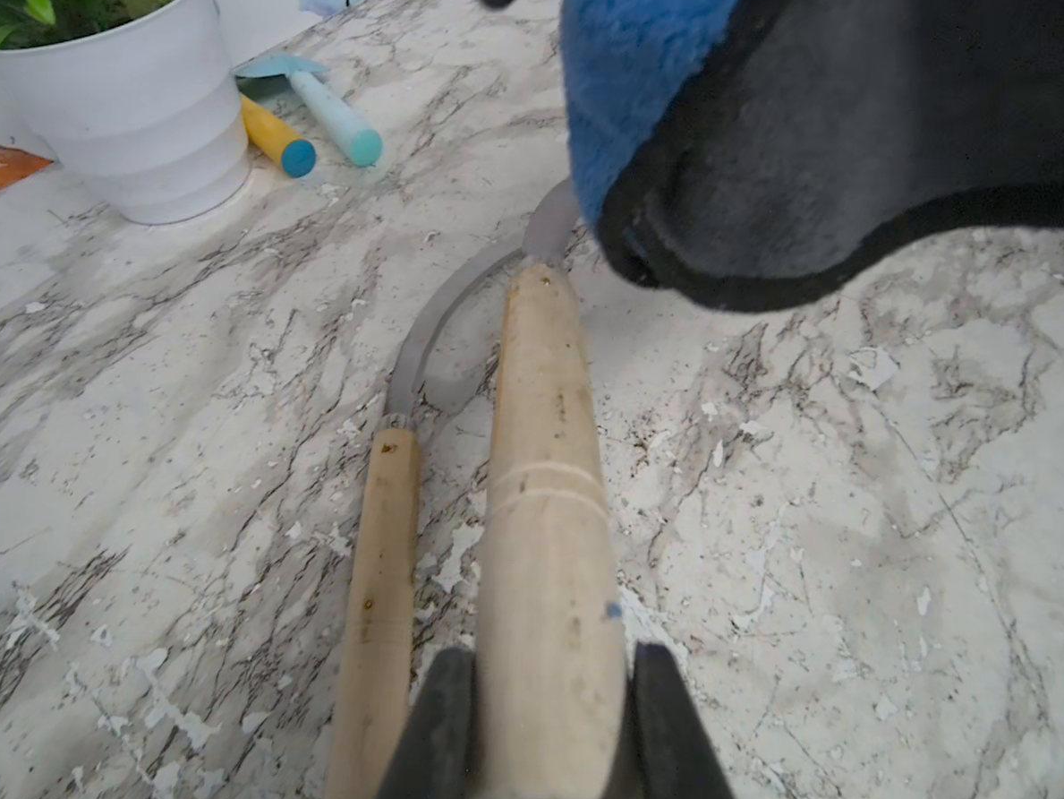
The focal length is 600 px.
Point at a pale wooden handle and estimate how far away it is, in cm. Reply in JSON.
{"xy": [370, 716], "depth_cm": 18.7}
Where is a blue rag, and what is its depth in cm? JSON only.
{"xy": [924, 11], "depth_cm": 9.2}
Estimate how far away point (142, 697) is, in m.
0.215
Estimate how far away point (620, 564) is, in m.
0.233
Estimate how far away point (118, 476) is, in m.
0.274
